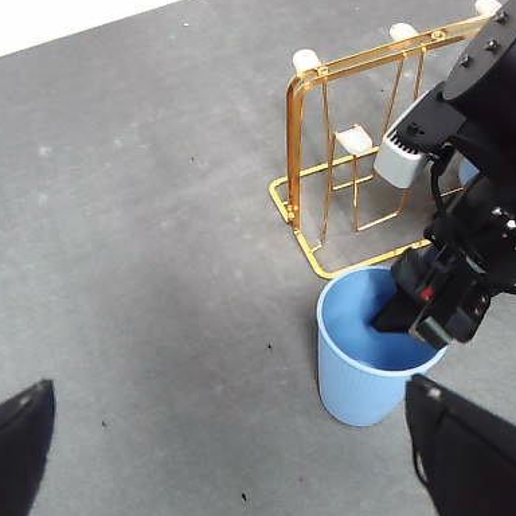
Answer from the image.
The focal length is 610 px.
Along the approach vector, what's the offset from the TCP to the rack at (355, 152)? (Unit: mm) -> 328
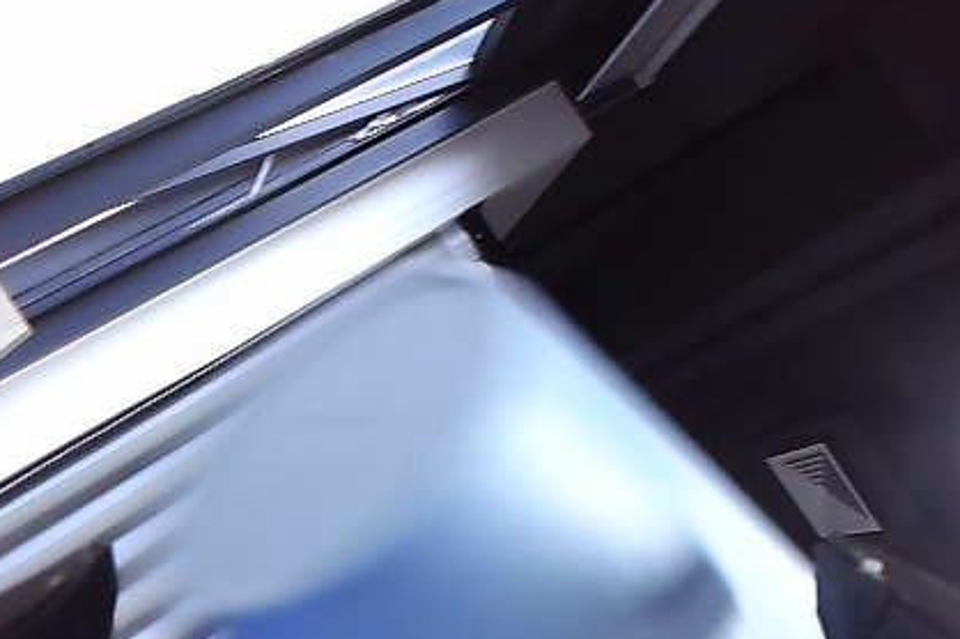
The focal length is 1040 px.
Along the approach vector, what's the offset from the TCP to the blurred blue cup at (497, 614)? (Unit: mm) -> 12
